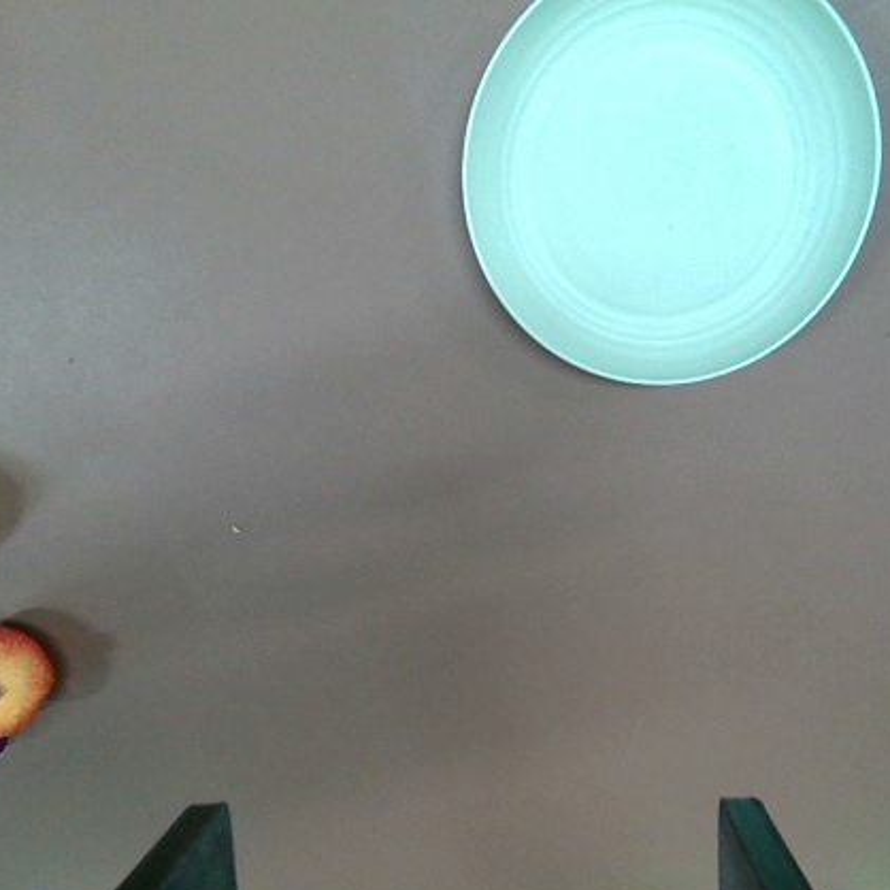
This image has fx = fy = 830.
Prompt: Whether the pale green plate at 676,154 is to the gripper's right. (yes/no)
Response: yes

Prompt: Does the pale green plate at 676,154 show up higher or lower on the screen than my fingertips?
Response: higher

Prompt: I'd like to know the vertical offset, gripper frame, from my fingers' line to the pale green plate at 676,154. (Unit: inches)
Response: up: 8.9 in

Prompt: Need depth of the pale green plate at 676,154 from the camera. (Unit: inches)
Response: 18.0 in

